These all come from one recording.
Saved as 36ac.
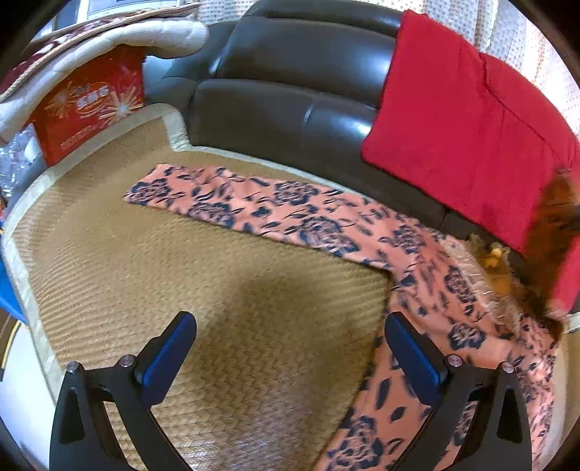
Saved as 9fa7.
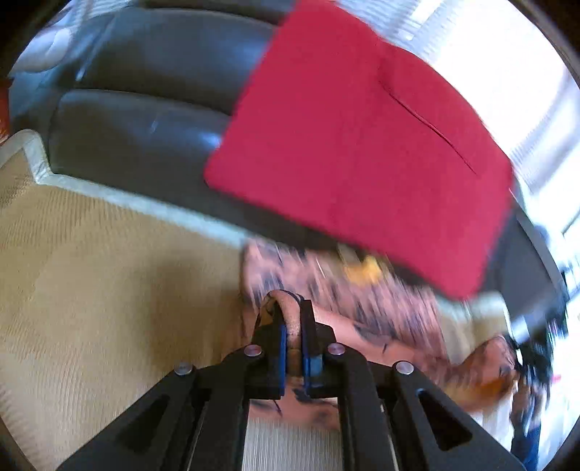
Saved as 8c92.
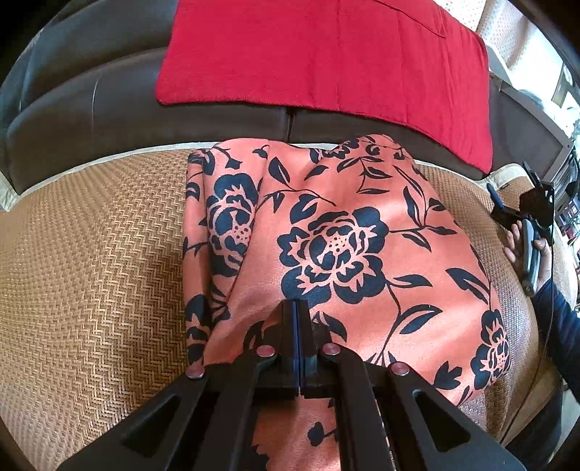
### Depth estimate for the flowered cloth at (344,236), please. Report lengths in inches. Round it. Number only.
6

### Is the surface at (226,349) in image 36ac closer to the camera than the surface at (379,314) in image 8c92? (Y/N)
N.

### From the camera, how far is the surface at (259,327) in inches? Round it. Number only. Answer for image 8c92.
5

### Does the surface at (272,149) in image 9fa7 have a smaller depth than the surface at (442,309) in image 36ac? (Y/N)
N.

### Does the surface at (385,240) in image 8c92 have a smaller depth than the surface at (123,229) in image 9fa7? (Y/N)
Y.

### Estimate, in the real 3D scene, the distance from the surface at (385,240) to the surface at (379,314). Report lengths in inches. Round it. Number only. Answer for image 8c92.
2

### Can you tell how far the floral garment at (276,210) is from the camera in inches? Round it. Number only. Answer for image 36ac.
11

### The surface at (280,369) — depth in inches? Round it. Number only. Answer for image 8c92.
3

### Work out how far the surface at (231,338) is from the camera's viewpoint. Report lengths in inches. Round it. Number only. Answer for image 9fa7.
10

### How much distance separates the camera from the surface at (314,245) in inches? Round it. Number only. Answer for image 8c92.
6

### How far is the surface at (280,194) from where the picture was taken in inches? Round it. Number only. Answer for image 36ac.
12

